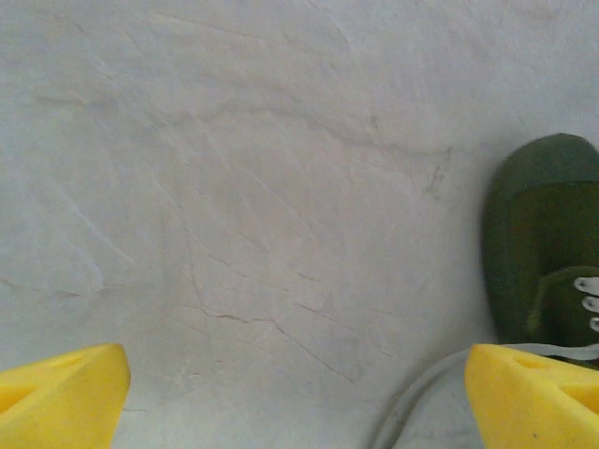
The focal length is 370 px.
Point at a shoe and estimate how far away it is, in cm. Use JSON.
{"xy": [541, 205], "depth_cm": 23.1}
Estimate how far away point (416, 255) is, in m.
0.23
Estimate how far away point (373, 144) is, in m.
0.24
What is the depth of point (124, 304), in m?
0.17
